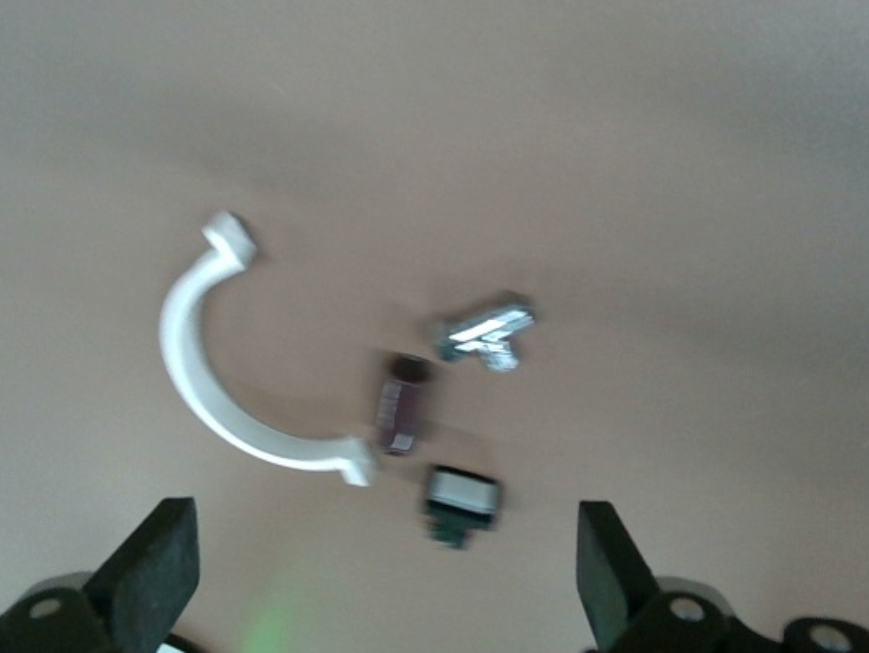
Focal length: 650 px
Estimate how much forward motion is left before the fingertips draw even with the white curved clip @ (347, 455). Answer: 26.8 centimeters.
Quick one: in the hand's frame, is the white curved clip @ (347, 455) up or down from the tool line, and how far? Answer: 7.3 centimeters down.
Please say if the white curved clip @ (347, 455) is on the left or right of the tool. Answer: Left.
